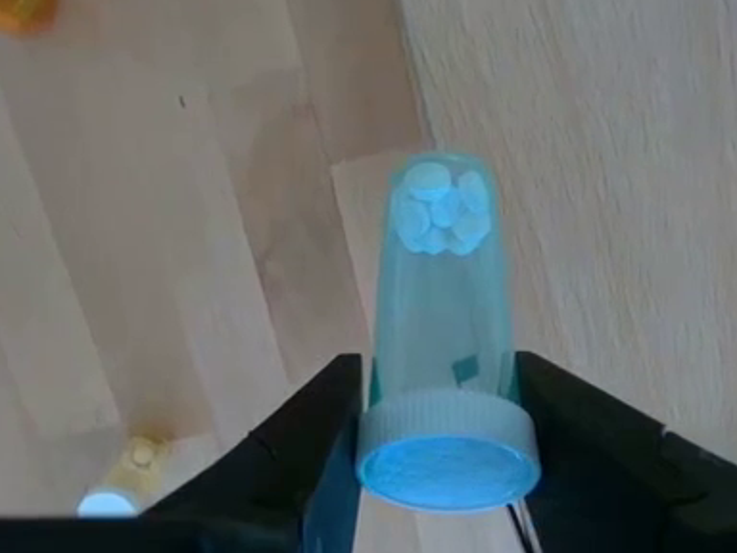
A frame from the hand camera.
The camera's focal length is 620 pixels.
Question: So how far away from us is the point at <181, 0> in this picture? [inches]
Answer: That's 11.2 in.

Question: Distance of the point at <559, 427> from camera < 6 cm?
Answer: No.

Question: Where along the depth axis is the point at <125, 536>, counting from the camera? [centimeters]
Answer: Roughly 3.5 cm.

